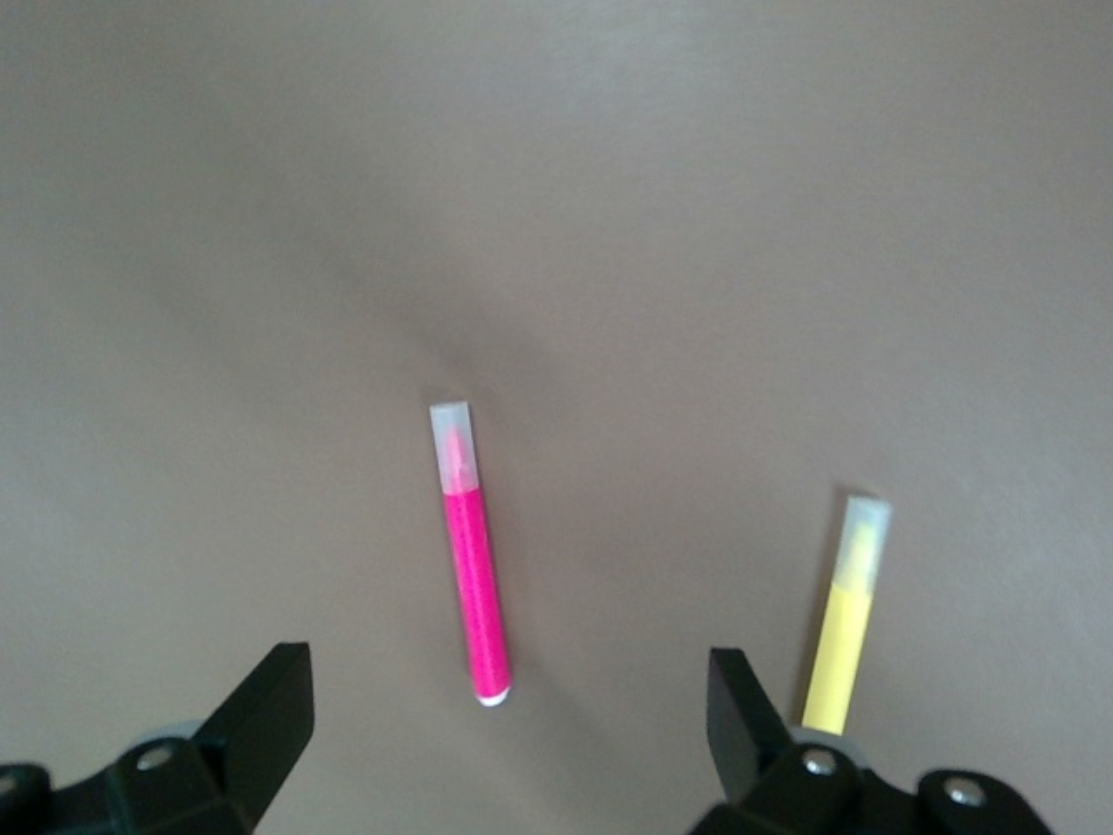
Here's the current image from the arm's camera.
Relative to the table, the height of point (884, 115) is 0.00 m.
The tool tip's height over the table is 0.12 m.
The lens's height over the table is 0.26 m.
